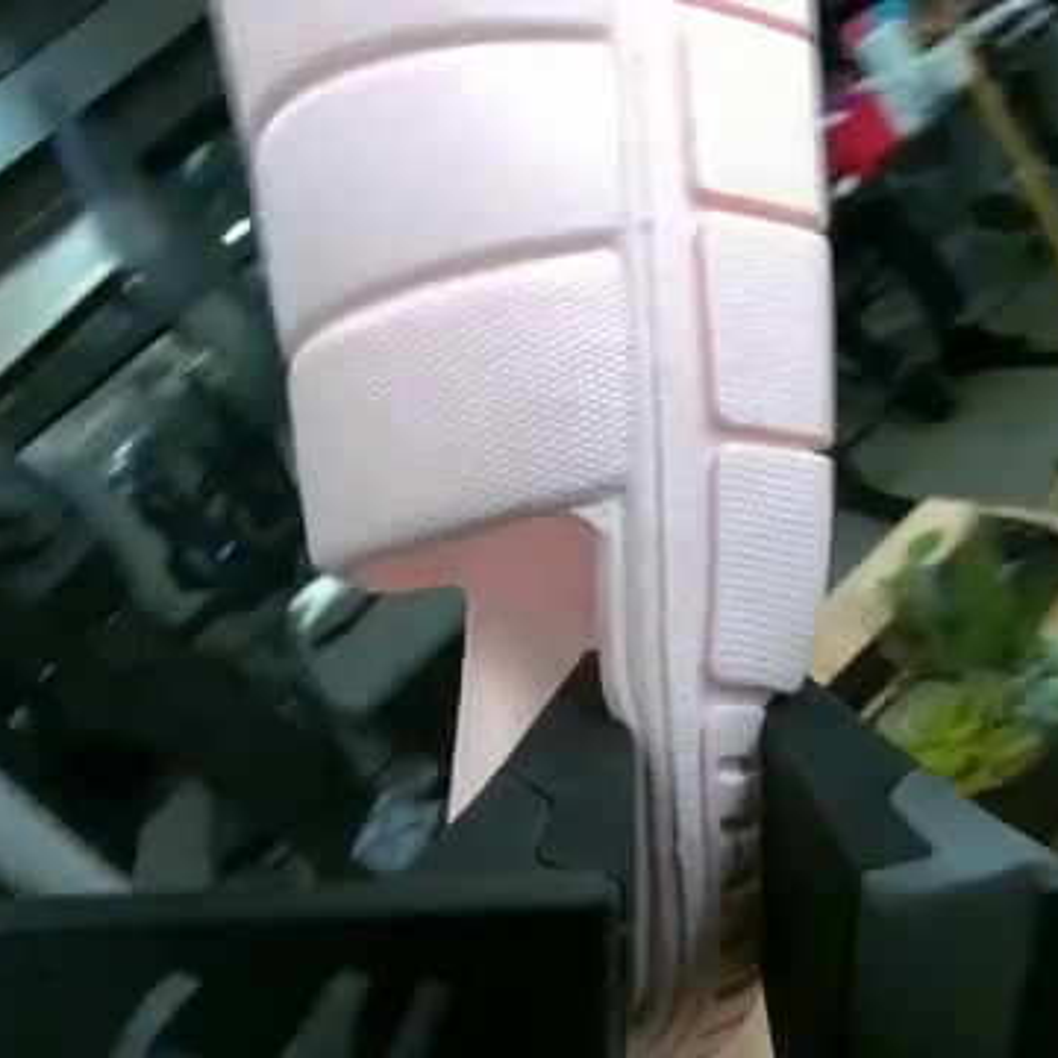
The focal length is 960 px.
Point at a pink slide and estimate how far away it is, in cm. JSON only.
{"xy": [542, 195], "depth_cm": 8.5}
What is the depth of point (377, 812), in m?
0.48
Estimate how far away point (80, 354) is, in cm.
303.6
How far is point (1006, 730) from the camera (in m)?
0.40
